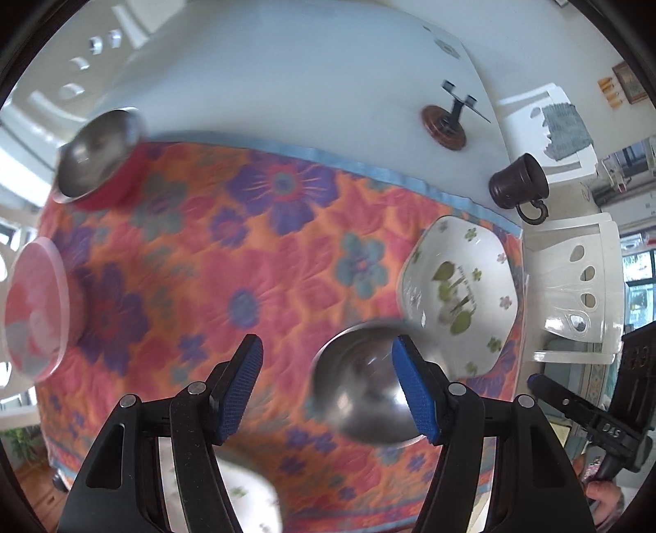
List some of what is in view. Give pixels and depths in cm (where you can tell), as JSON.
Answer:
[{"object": "glossy white ceramic plate", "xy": [459, 295], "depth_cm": 28.1}, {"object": "smooth white desk", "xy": [287, 74], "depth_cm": 27.9}, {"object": "pink patterned bowl", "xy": [35, 312]}, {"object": "white printed plate", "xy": [250, 498]}, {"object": "quilted floral cloth", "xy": [254, 263], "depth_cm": 23.2}, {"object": "black stand", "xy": [447, 123], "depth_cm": 31.4}]

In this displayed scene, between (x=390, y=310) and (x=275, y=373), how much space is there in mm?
134

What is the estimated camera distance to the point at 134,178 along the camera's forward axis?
0.610 feet

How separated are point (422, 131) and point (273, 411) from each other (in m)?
0.41

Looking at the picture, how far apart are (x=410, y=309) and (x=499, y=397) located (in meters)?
0.25

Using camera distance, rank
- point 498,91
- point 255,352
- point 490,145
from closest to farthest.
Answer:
point 255,352 < point 490,145 < point 498,91

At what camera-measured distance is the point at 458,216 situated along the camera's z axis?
298 millimetres

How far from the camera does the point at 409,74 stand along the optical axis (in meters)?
0.34

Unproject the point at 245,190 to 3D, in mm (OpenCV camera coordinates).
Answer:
(-81, -85, 238)

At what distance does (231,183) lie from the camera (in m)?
0.24

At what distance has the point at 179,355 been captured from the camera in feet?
0.67

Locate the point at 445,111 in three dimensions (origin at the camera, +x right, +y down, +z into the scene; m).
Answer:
(0.206, -0.280, 0.332)

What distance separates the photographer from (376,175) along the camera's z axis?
0.911 ft

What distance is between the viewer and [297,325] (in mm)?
235

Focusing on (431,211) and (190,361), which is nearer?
(190,361)

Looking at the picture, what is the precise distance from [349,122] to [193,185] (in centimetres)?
20.9

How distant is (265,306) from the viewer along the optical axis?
0.754ft

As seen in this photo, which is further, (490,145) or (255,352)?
(490,145)
